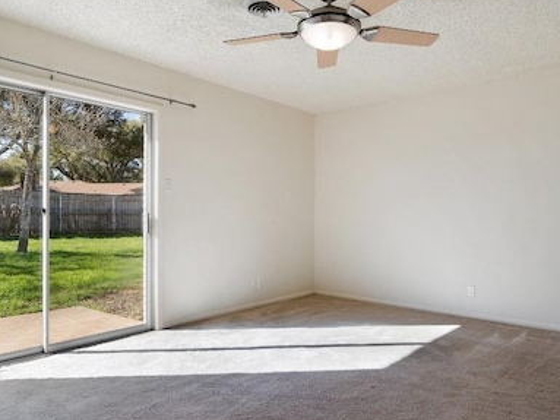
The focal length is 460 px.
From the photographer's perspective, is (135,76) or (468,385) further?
(135,76)

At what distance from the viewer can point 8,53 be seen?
11.4 ft

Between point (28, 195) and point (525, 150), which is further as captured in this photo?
point (525, 150)

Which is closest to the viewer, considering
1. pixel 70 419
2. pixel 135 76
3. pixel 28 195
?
pixel 70 419

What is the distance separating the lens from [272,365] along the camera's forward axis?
137 inches

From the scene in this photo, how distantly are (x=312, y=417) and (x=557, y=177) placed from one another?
348 cm

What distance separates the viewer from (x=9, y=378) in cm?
316

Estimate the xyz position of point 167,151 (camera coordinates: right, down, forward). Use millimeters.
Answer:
(-1131, -587, 4601)

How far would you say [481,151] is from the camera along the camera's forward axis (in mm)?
4955

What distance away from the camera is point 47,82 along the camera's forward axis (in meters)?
3.70

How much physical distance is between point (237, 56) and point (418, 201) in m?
2.71

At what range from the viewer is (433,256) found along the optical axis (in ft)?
17.4

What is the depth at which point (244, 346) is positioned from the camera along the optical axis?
3.96m

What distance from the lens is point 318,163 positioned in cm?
644

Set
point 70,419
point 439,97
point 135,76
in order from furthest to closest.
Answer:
point 439,97 > point 135,76 > point 70,419

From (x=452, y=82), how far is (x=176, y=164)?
307 cm

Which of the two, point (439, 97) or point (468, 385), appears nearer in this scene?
point (468, 385)

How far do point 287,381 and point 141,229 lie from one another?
2.20 meters

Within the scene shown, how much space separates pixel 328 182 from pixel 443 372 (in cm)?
345

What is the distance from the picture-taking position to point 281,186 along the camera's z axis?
5.96 m

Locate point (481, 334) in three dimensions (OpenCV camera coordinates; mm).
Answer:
(1892, 1166, 4300)

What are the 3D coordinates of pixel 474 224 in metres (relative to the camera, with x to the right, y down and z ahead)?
(2.12, 0.16, 5.00)

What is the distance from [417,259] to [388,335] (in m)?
1.45
